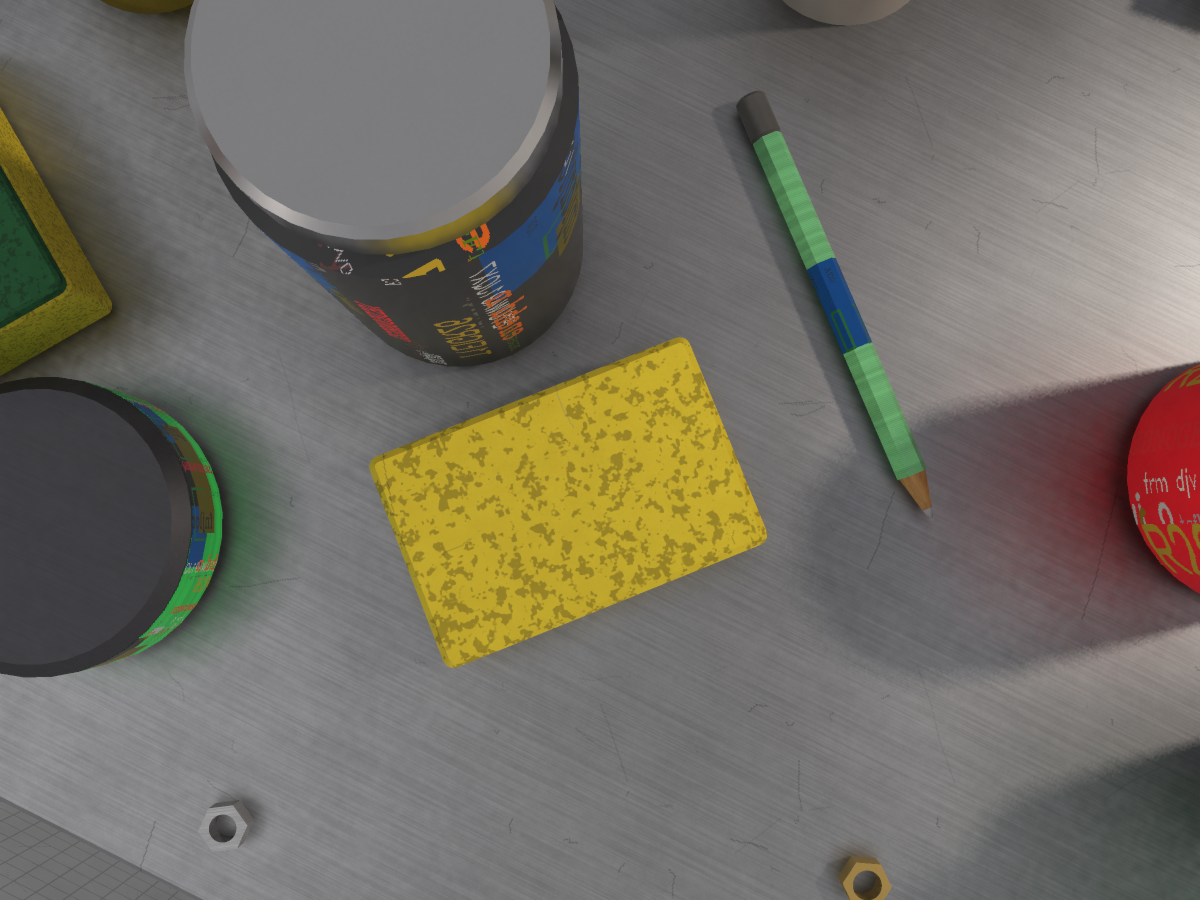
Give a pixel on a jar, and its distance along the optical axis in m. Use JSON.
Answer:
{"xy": [404, 157], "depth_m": 0.203}

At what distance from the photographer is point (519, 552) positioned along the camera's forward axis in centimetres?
31.0

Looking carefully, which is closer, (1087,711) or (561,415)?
(561,415)

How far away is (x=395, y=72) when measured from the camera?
20.4cm

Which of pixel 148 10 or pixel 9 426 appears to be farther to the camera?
pixel 148 10

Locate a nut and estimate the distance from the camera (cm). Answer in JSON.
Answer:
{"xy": [858, 867], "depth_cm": 32.7}

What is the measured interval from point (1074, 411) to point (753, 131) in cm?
13.4

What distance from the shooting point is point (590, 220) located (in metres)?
0.35

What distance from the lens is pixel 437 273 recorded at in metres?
0.22

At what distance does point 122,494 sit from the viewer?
306 mm

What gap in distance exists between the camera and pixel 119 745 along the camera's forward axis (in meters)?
0.34

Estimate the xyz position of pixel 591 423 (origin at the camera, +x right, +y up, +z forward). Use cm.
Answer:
(-0.2, 0.8, 31.3)

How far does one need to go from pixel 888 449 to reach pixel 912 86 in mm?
119

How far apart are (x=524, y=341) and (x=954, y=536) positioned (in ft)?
0.48

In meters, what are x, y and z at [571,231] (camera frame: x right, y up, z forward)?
(-0.007, 0.056, 0.278)

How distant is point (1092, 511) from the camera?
343 millimetres

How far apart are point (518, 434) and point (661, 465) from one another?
42 mm

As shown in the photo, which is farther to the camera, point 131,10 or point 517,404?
point 131,10

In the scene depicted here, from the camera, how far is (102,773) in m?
0.34
